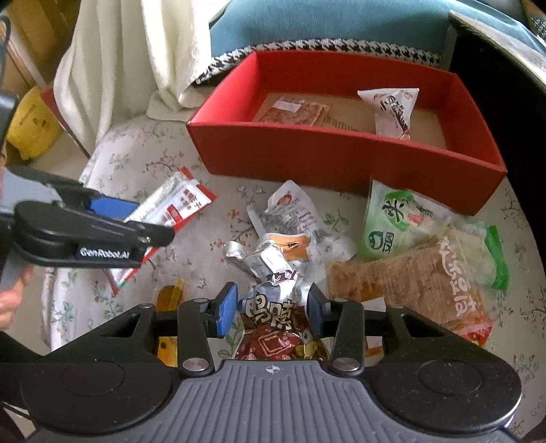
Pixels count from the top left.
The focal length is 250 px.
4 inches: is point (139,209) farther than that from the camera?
Yes
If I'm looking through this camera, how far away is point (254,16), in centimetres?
Its depth is about 24.9 centimetres.
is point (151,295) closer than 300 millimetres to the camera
Yes
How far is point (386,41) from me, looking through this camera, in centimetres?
Its depth is about 26.0 centimetres.
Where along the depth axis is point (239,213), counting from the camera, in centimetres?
The depth is 23.9 centimetres.
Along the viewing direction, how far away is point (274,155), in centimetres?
Maybe 21.5 centimetres.
